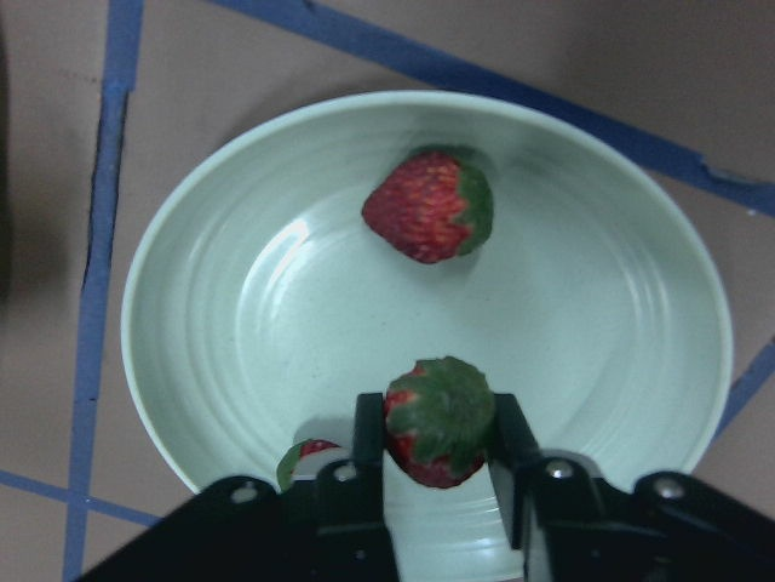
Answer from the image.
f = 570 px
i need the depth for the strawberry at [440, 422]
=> approx. 5.1 inches
